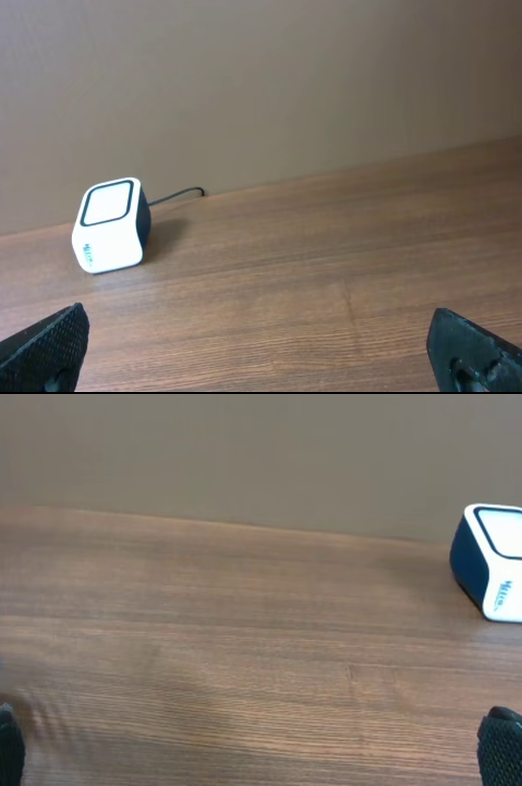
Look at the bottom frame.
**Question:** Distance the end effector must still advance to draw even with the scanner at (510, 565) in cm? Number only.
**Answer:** 33.3

